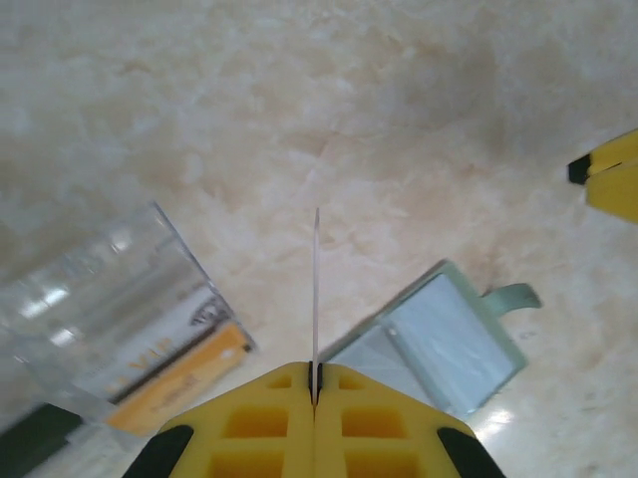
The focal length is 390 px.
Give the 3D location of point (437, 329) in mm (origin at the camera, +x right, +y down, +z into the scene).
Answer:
(98, 68, 307)

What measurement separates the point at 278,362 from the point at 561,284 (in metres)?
0.26

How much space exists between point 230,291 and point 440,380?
0.17m

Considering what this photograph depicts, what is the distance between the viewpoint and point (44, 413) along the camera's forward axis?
0.20 m

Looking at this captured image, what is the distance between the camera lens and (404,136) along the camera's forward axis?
35.6cm

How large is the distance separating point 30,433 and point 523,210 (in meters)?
0.40

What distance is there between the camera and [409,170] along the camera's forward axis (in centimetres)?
34.8

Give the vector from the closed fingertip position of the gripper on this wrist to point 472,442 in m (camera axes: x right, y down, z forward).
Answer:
(0.024, -0.003, -0.034)

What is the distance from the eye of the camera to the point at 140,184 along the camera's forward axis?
307 millimetres

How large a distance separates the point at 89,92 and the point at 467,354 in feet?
1.22

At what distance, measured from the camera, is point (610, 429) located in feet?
1.04

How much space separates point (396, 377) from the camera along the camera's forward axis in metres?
0.29

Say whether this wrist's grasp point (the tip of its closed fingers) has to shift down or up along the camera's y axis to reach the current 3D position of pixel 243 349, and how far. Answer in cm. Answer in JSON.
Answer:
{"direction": "down", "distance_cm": 4.0}

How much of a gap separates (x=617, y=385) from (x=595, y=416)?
3.5 centimetres

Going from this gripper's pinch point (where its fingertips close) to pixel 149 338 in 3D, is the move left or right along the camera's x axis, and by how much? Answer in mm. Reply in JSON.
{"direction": "left", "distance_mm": 95}

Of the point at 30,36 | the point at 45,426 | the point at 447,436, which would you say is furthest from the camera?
the point at 30,36

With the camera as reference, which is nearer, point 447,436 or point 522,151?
point 447,436

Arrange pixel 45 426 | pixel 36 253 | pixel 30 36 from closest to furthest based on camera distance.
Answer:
pixel 45 426 < pixel 36 253 < pixel 30 36

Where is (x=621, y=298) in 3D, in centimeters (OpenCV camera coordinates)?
(28.0, 5.1, 35.1)

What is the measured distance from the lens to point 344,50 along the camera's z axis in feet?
1.21

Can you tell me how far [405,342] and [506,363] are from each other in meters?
0.09

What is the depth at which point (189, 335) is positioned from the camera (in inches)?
9.34

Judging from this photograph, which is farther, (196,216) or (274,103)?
(274,103)

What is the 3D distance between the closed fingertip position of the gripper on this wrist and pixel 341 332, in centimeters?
21.3

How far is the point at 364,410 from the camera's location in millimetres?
71

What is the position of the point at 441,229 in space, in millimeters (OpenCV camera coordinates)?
(111, -11, 339)

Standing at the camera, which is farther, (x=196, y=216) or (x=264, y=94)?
(x=264, y=94)
